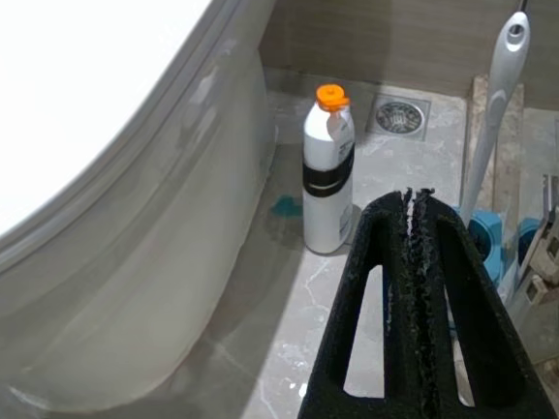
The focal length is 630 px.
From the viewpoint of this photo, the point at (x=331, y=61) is 105 centimeters away.
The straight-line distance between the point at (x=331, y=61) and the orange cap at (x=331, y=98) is 39 centimeters.
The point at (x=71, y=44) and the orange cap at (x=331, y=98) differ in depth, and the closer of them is the point at (x=71, y=44).
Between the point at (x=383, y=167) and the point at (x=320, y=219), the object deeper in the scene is the point at (x=383, y=167).
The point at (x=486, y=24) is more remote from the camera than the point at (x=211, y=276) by 16 centimeters.
